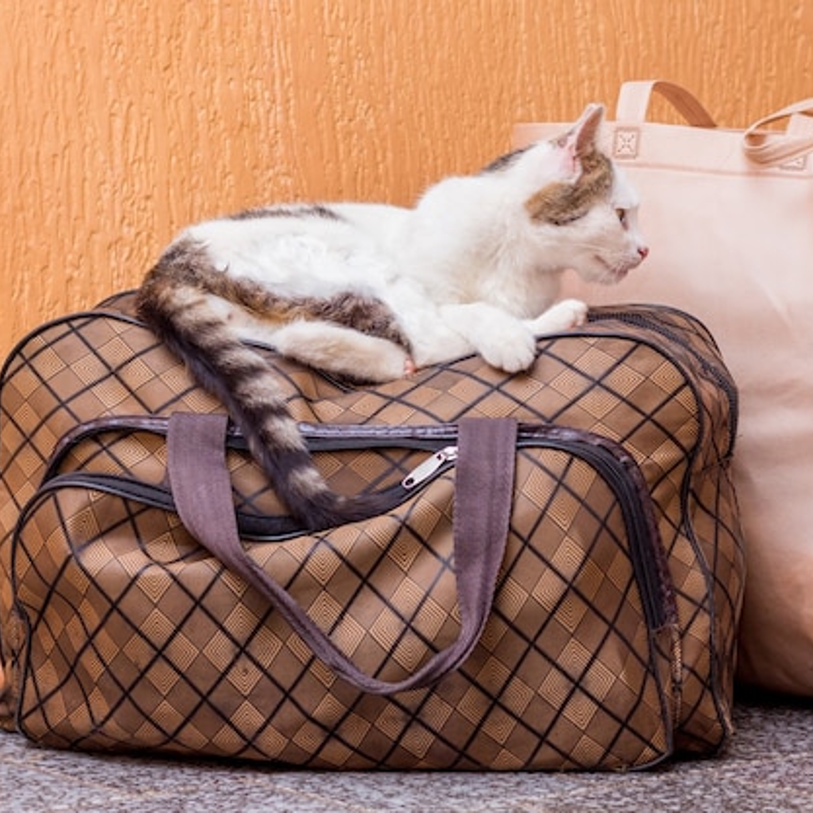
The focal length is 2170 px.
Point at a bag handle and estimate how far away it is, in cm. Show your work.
Position in the image: (468, 535)
Edge pixels: (176, 500), (500, 562)
Size in pixels = √((500 − 176)² + (562 − 500)²) = 330 px
Real size ≈ 20.1 cm
Distance = focal length × real size / size in pixels = 2170 × 20.1 / 330 = 132.2 cm
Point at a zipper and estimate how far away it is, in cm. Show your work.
Position in the image: (418, 478)
Edge pixels: (55, 455), (652, 507)
Size in pixels = √((652 − 55)² + (507 − 455)²) = 599 px
Real size ≈ 37.0 cm
Distance = focal length × real size / size in pixels = 2170 × 37.0 / 599 = 134.0 cm
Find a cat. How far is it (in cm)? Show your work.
Position in the image: (390, 291)
Edge pixels: (188, 365), (636, 197)
Size in pixels = √((636 − 188)² + (365 − 197)²) = 478 px
Real size ≈ 32.1 cm
Distance = focal length × real size / size in pixels = 2170 × 32.1 / 478 = 145.7 cm
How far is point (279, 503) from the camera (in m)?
1.35
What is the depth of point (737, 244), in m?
1.52
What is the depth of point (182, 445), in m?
1.35
